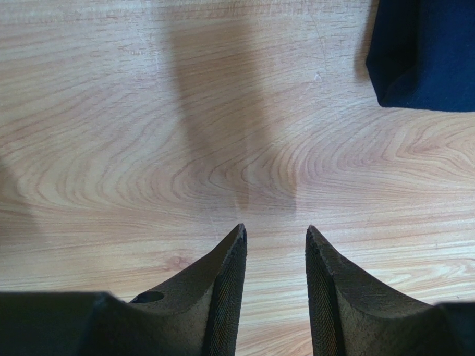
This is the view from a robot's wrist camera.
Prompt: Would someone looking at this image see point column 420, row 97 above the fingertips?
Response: yes

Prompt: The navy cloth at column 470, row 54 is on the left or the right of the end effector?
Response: right

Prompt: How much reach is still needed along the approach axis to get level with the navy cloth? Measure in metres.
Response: 0.019

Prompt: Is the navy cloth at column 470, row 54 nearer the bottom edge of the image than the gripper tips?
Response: no

